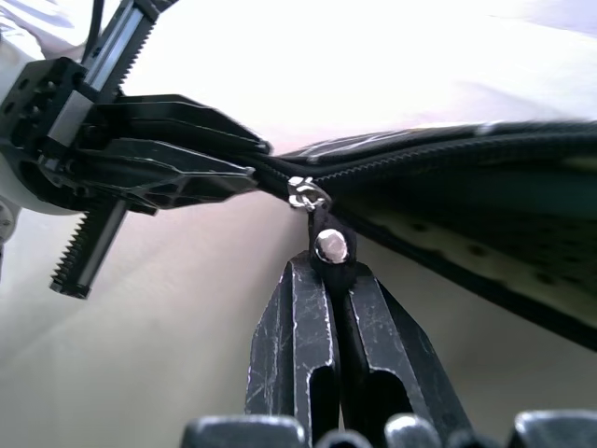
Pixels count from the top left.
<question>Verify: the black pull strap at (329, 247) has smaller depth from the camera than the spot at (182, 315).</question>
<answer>Yep</answer>
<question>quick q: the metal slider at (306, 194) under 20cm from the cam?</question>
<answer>Yep</answer>
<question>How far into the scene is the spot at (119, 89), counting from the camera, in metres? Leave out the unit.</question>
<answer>0.134</answer>
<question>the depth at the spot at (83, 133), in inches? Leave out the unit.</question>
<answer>4.9</answer>
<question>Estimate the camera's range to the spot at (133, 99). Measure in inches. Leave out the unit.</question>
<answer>5.0</answer>
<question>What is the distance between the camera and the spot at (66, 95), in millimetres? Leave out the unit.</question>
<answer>119</answer>
